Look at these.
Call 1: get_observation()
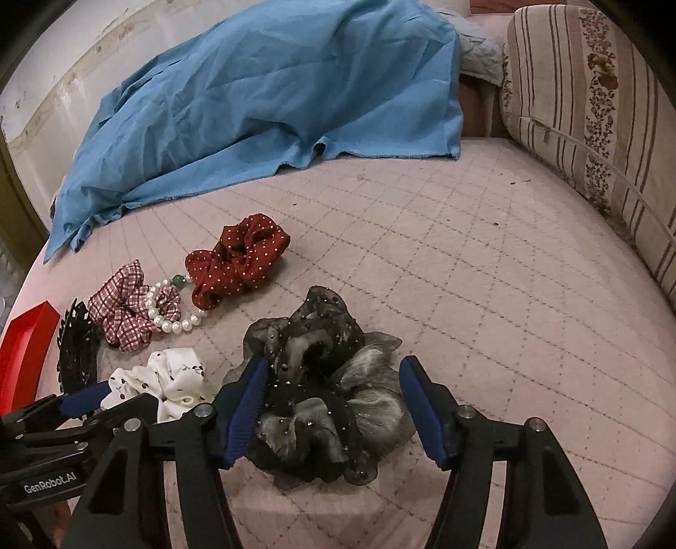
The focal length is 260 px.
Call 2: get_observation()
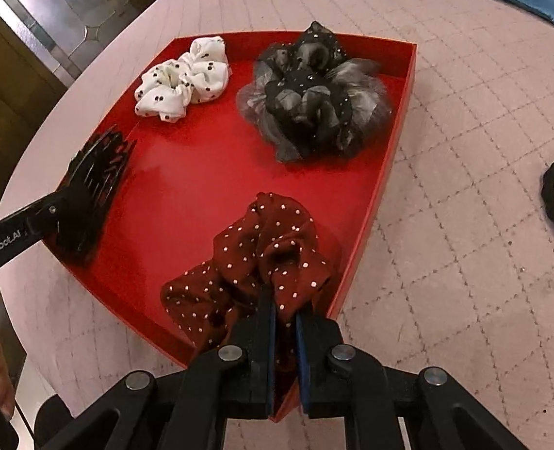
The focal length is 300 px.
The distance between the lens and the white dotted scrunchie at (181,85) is 220 mm.
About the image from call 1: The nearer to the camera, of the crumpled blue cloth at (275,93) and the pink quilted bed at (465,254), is the pink quilted bed.
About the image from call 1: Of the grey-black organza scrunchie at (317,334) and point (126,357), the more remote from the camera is point (126,357).
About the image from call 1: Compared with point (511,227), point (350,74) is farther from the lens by 94 mm.
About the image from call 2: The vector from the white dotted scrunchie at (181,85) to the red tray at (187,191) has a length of 96 mm.
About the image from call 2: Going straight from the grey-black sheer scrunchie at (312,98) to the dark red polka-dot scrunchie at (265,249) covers 86 mm.
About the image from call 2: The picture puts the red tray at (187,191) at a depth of 201 mm.
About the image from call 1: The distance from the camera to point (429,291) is 177 mm.
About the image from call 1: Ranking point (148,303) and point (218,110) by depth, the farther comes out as point (218,110).
